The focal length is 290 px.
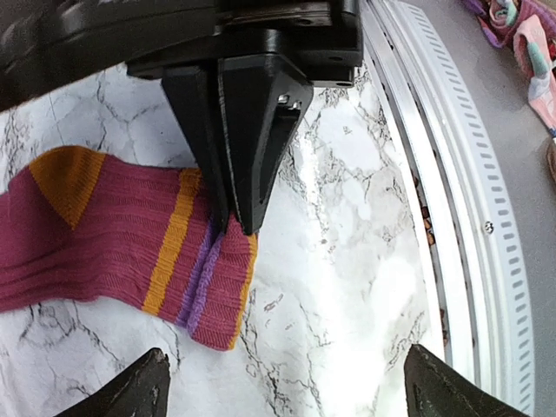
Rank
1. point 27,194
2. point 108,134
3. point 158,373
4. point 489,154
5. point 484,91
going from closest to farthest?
point 158,373 → point 27,194 → point 108,134 → point 489,154 → point 484,91

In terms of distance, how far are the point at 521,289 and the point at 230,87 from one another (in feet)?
0.88

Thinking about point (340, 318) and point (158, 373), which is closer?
point (158, 373)

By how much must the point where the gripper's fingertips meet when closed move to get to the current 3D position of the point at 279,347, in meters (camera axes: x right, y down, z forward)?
(-0.003, 0.017, 0.050)

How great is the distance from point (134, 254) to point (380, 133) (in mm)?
175

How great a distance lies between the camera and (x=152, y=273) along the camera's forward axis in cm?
13.3

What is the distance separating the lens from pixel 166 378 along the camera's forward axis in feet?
0.30

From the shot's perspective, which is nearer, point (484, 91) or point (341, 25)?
point (341, 25)

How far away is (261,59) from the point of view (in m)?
0.09

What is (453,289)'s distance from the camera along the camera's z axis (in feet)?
0.58

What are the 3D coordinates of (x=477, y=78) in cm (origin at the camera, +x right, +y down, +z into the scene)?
(21.9, -15.4, 25.8)

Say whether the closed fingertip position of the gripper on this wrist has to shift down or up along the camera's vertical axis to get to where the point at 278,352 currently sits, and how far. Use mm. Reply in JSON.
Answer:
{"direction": "down", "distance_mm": 19}

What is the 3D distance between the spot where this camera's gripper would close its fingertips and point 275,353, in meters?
0.05

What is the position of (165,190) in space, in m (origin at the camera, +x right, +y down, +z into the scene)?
(-0.063, -0.013, 0.147)

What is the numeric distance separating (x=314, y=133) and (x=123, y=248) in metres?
0.13

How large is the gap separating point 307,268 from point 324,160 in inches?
2.68

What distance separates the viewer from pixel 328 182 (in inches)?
6.91

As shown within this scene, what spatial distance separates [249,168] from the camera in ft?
0.37

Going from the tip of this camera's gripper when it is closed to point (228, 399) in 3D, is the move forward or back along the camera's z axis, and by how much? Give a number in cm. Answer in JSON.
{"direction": "forward", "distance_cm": 3.7}

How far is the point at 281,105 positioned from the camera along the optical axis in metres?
0.13

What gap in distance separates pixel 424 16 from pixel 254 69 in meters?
0.32

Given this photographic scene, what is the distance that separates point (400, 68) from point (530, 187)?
0.597ft

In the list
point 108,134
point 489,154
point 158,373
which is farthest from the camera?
point 489,154

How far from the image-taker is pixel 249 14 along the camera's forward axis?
87 millimetres

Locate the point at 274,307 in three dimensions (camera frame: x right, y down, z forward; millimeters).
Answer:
(-5, 49, 149)

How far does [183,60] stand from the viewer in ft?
0.31
